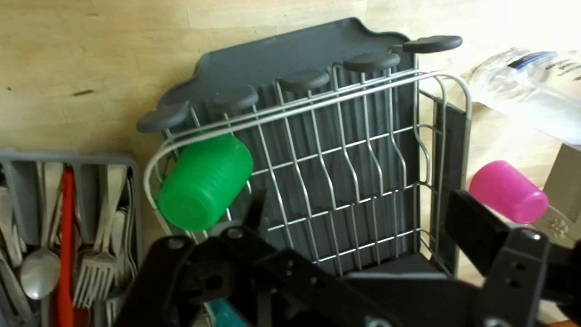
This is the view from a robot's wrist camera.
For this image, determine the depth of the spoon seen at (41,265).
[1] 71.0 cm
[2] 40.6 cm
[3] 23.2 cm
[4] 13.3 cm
2
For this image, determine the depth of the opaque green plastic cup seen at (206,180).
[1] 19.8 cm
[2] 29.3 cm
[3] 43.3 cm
2
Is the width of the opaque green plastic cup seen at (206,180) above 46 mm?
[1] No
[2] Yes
2
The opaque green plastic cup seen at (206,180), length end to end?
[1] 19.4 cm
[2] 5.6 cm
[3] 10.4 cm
3
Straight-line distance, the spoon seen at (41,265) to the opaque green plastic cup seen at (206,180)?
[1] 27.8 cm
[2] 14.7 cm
1
